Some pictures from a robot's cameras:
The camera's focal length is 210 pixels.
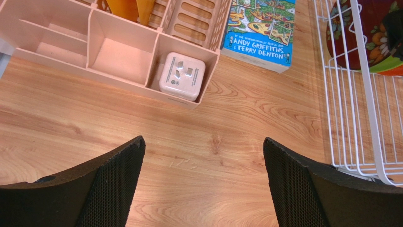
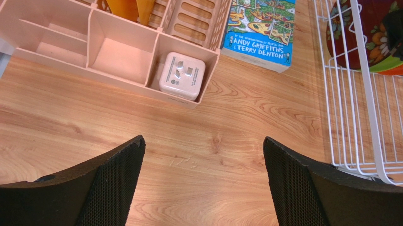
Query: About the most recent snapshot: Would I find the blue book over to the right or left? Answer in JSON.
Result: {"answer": "right"}
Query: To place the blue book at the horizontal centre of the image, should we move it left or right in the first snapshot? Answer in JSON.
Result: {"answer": "left"}
